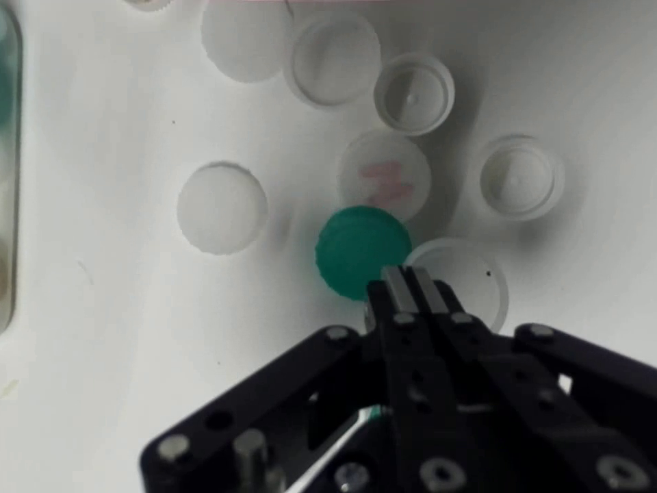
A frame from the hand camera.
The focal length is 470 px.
- Using depth, how far is the surface at (187, 163) from the green cap @ (355, 246), in cm?
- 8.8 cm or so.
- How far is the surface at (452, 335) located from the surface at (617, 177), in cm?
- I get 12.2 cm.
- Tell me if the green cap @ (355, 246) is nearer to the camera than 40 cm.
- yes
- Length of the straight line joining the surface at (625, 326) and the surface at (218, 96), in cm?
- About 20.0 cm.
